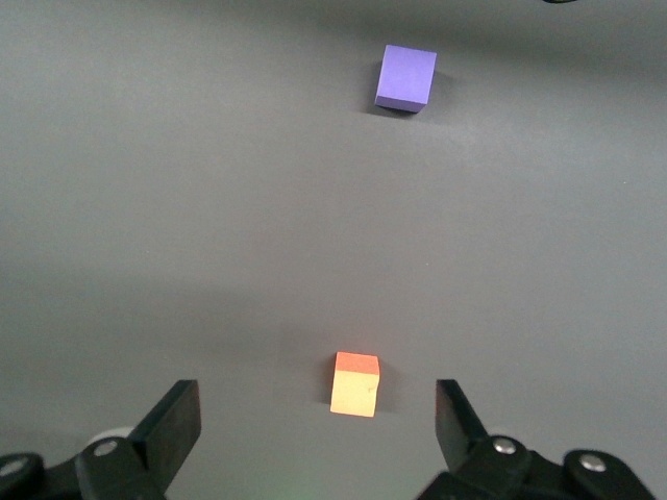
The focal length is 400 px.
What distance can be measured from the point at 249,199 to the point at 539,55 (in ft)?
1.407

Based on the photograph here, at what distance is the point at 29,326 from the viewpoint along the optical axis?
1.995 ft

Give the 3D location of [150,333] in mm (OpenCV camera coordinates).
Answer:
(-279, 124, 602)

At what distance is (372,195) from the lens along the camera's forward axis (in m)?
0.557

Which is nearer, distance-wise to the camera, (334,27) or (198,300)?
(334,27)

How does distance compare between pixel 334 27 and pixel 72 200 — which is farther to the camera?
pixel 72 200

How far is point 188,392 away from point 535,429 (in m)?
0.617

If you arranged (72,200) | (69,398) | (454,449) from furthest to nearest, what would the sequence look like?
(69,398)
(72,200)
(454,449)

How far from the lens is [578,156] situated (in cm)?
53.8

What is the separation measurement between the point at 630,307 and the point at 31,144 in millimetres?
879

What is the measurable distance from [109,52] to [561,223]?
2.162 feet

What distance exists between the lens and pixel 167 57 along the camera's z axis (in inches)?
21.23

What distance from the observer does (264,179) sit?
22.03 inches

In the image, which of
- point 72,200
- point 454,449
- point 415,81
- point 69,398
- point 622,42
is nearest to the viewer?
point 454,449

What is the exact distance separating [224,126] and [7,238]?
1.201 feet

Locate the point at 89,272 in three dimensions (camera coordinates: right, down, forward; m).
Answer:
(-0.365, 0.031, 0.592)

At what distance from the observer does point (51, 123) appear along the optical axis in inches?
22.02

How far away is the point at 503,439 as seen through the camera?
0.111 meters

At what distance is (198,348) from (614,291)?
607 mm

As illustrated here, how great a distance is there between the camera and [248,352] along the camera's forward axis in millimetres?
600

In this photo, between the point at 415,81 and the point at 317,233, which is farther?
the point at 317,233

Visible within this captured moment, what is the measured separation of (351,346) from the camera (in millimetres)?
593

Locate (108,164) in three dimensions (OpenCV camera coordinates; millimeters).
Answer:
(-321, -124, 565)
